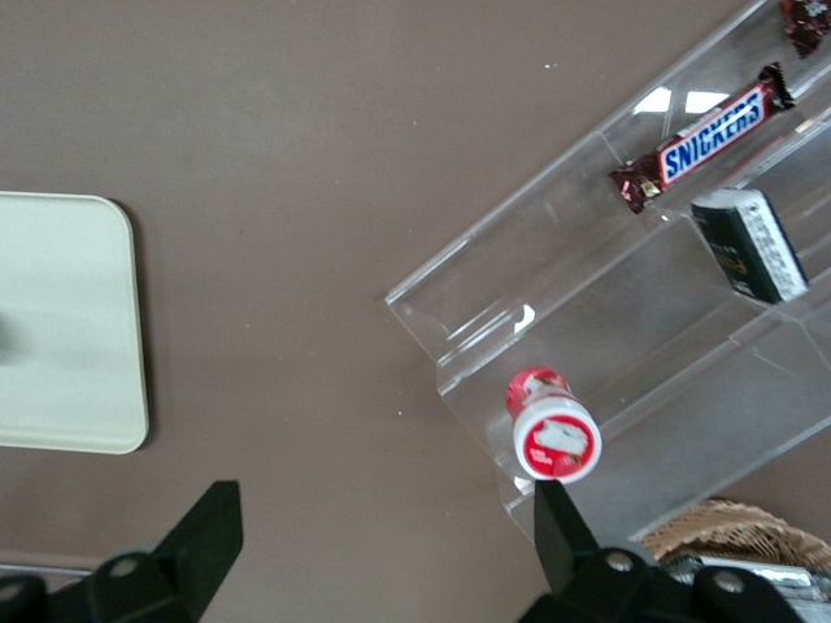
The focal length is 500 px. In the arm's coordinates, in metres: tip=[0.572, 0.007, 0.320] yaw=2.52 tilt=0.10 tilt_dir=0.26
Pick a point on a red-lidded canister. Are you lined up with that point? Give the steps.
Red-lidded canister: at (555, 435)
Where the gripper would land: (435, 296)
Gap right in the image ~ 0.083 m
Gap up in the image ~ -0.061 m
Image right, in the arm's axes = (cos(yaw), sin(yaw)) = (cos(2.52), sin(2.52)) = (-0.813, 0.582)
Image up, in the arm's axes = (-sin(yaw), cos(yaw)) = (-0.582, -0.813)
Move = gap right * image right + gap up * image up = 0.083 * (-0.813, 0.582) + (-0.061) * (-0.582, -0.813) = (-0.032, 0.098) m
Goal = tip + move = (0.572, 0.007) + (-0.032, 0.098) = (0.540, 0.105) m
Length of the move = sqrt((-0.032)**2 + 0.098**2) = 0.103 m
Lined up (within 0.02 m)? 0.103 >= 0.02, so no
